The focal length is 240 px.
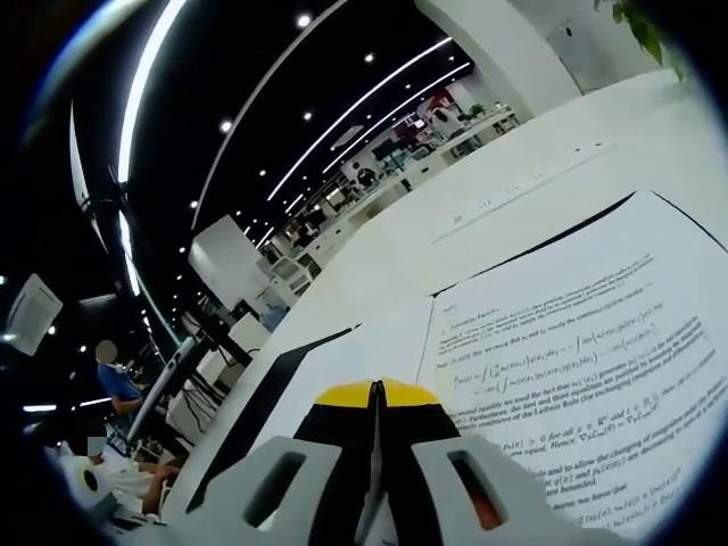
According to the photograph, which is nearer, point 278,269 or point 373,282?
point 373,282

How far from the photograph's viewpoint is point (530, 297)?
0.116 meters

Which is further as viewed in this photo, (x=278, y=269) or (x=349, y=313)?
(x=278, y=269)

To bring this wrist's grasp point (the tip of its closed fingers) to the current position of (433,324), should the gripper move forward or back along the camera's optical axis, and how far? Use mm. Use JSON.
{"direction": "forward", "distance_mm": 39}

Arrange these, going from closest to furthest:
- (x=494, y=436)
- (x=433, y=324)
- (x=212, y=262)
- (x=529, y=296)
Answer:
(x=494, y=436)
(x=529, y=296)
(x=433, y=324)
(x=212, y=262)

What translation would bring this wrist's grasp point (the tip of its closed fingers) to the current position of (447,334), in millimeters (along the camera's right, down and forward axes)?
(43, -26, 20)

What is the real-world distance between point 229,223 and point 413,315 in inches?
203.80

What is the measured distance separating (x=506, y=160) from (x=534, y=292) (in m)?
0.405

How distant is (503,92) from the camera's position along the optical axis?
5.737 feet

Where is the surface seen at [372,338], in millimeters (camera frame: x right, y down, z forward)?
(0, 54, 212)

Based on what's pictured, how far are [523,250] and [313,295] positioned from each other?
0.493 m

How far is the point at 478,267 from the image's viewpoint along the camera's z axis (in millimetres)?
194

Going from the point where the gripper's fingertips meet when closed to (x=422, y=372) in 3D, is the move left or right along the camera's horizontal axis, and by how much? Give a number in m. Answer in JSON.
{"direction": "right", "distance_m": 0.026}

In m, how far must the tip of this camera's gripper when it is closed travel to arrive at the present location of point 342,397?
0.042

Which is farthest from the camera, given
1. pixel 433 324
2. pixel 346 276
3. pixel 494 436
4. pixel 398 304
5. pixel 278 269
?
pixel 278 269

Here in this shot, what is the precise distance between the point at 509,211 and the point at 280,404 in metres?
0.335

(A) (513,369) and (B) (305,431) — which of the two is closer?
(B) (305,431)

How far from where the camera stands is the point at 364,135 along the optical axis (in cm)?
539.7

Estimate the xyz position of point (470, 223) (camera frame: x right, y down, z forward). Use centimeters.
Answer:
(12.2, -6.9, 27.9)

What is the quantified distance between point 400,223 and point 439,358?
1.477 feet

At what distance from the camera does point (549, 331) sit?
0.090 meters

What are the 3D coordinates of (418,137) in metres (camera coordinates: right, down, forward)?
(0.869, -2.734, 4.024)

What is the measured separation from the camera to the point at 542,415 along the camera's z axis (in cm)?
6.4

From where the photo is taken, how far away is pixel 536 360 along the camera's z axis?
0.085 meters

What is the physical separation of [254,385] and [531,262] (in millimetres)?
419

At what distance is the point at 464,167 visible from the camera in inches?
23.42

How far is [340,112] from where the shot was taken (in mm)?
4110
